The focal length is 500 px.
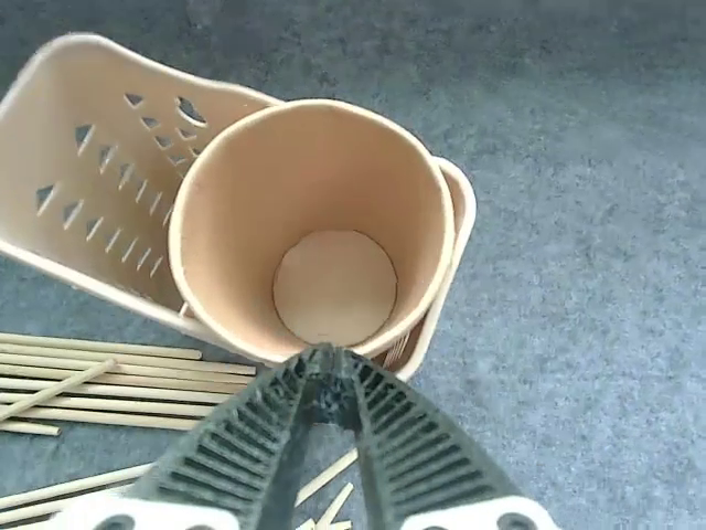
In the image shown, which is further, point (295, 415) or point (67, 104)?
point (67, 104)

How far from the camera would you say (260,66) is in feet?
1.13

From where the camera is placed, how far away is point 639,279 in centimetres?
30.9

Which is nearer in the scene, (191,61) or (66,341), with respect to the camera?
(66,341)

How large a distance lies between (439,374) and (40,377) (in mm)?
227

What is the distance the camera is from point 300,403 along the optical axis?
0.11m

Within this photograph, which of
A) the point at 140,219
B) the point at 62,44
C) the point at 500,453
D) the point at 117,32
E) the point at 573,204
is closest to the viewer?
the point at 62,44

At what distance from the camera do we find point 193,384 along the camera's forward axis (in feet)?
0.92

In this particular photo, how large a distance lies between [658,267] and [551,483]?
14.8cm

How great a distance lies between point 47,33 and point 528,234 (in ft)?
1.17

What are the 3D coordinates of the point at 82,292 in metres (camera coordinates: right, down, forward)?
(-0.170, 0.016, 0.299)

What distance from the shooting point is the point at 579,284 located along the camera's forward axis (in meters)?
0.31

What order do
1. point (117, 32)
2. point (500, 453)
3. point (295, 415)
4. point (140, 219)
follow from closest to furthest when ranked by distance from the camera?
point (295, 415) < point (140, 219) < point (500, 453) < point (117, 32)

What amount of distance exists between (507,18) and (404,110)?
0.11 m

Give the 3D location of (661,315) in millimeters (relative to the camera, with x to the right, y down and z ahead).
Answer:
(179, 30, 303)

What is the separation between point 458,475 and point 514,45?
0.34 meters

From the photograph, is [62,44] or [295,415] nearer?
[295,415]

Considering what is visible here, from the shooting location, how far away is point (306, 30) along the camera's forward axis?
354mm

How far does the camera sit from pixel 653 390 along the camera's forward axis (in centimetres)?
29.0

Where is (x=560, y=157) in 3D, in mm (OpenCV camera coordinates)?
(130, -72, 332)

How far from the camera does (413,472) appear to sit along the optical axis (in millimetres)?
87

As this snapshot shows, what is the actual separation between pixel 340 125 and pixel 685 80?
32.1 centimetres

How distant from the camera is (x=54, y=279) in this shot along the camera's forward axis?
30.0cm
